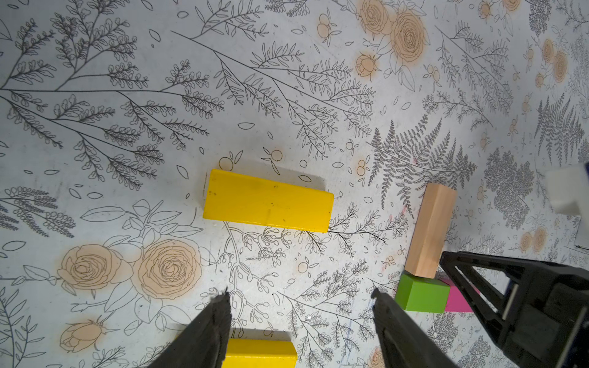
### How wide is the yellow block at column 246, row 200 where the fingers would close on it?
2.9 centimetres

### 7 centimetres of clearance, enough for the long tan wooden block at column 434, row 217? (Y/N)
Y

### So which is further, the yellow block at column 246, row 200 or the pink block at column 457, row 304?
The pink block

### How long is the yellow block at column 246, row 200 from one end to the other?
8.8 centimetres

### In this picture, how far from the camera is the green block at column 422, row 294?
20.7 centimetres

